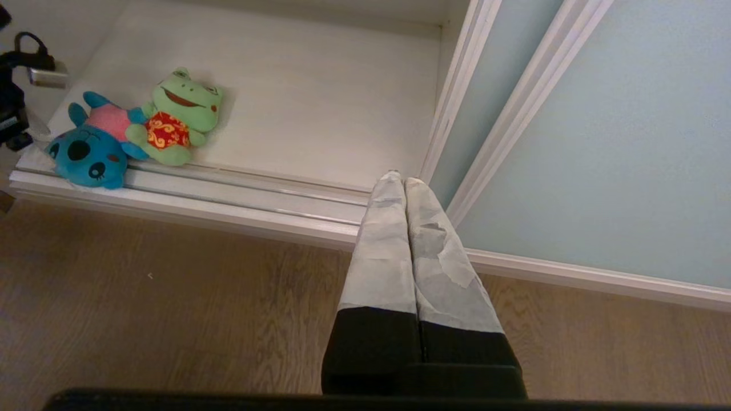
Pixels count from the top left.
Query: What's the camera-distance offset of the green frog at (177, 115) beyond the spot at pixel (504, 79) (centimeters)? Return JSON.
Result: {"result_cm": 35.1}
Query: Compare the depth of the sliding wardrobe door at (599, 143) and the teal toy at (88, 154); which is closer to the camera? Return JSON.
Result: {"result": "sliding wardrobe door"}
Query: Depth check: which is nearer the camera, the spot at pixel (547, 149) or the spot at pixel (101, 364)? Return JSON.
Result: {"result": "spot at pixel (547, 149)"}
